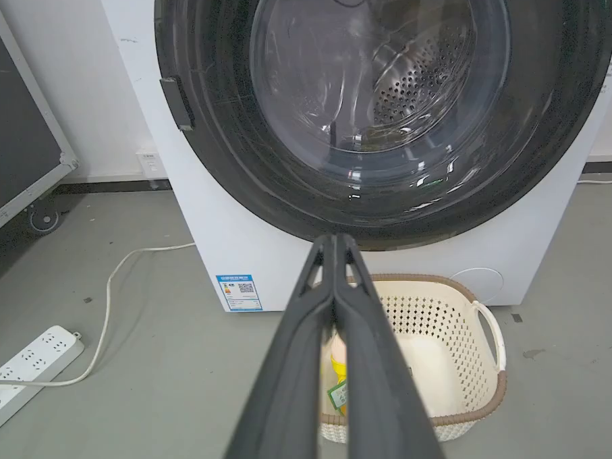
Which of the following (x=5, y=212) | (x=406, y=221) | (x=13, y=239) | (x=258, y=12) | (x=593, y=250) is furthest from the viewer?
(x=13, y=239)

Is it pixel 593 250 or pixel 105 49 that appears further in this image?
pixel 105 49

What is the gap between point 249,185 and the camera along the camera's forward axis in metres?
0.458

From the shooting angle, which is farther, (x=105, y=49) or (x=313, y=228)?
(x=105, y=49)

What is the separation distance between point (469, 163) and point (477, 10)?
0.568ft

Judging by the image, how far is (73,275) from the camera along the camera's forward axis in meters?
0.909

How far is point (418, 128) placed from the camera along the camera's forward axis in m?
0.457

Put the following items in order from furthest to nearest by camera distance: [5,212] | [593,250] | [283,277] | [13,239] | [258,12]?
[13,239] → [5,212] → [593,250] → [283,277] → [258,12]

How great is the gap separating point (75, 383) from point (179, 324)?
207 mm

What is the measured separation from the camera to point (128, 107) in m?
1.045

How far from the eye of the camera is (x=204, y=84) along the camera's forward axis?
0.402m

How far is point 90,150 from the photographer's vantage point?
1.144m

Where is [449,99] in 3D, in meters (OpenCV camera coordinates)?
(0.193, -0.177, 0.432)

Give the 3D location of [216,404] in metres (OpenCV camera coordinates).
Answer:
(-0.155, 0.306, 0.578)

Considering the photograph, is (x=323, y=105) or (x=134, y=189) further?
(x=134, y=189)

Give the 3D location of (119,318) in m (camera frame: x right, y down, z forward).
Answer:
(-0.410, 0.198, 0.764)

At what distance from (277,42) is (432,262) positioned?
0.406m

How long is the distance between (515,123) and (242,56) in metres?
0.335

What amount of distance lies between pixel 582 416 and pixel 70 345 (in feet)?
3.138

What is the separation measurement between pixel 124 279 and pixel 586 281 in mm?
1106

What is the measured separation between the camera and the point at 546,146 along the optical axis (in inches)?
14.45

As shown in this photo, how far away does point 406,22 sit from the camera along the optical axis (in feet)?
1.269

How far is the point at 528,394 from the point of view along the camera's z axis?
50.8cm
